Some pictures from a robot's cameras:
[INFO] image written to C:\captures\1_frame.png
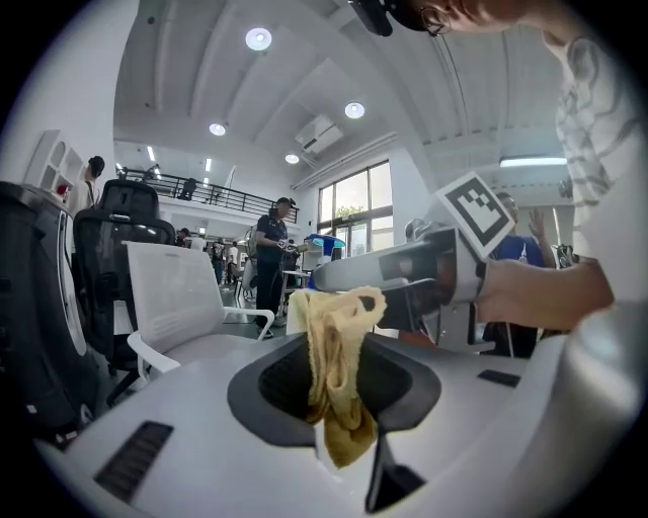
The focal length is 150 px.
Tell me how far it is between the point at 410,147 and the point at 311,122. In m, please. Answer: 3.94 metres
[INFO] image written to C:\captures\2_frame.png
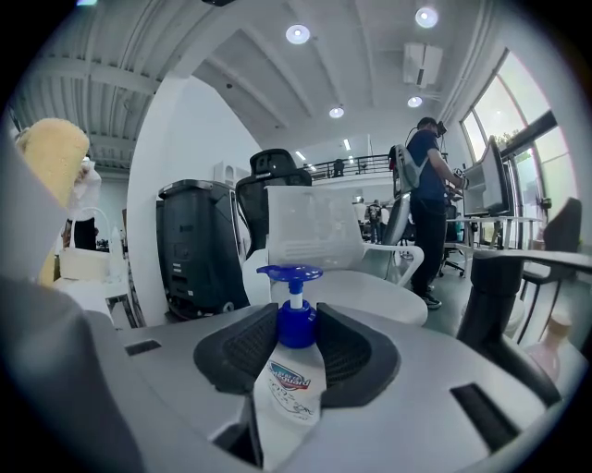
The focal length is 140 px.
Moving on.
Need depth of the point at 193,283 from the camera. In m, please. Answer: 0.81 metres
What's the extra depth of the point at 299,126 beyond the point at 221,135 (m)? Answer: 3.13 metres
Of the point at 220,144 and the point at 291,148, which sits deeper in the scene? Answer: the point at 291,148
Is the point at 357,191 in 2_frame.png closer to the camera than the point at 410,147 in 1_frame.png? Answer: no
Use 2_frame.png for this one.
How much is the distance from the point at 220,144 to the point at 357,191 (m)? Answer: 5.22 metres
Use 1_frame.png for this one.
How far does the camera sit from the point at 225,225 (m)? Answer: 5.07 metres
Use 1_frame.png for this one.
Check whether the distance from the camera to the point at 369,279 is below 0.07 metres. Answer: no
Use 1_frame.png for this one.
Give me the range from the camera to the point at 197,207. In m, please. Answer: 4.02 metres
